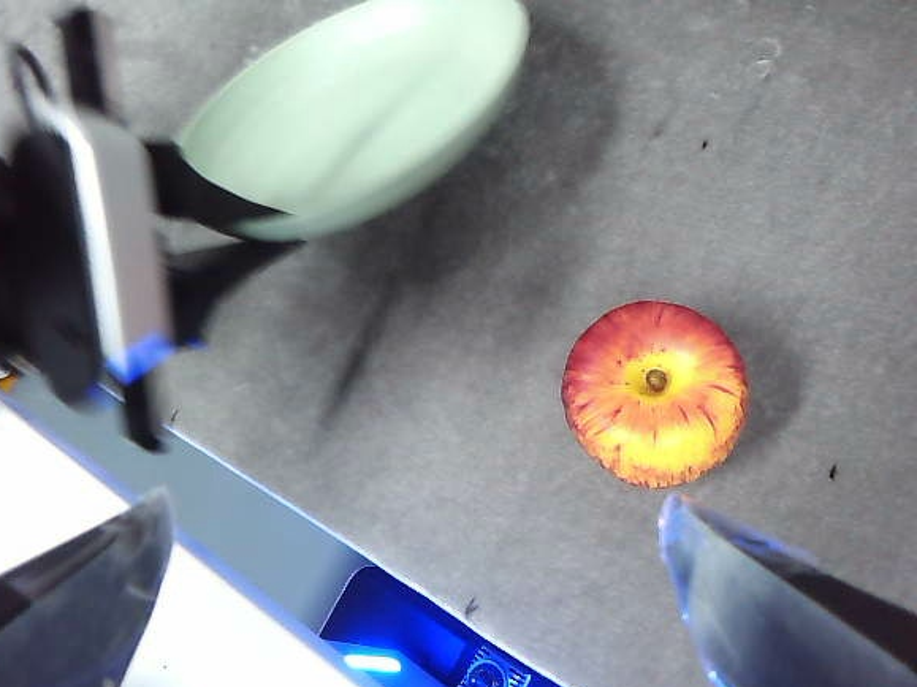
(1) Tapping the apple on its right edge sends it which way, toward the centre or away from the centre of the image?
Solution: Toward the centre.
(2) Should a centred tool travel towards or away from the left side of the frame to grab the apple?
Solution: Away from.
